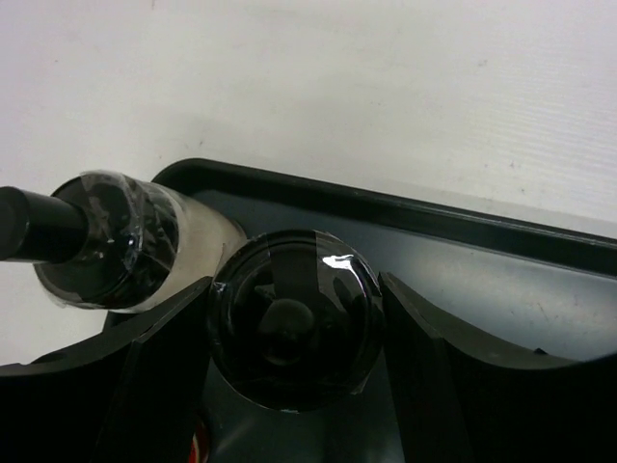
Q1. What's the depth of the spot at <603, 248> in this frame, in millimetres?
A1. Roughly 194mm.

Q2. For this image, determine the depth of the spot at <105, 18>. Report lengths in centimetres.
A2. The camera is 30.9cm from the spot at <105, 18>.

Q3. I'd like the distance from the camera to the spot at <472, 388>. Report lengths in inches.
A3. Roughly 2.4in from the viewpoint.

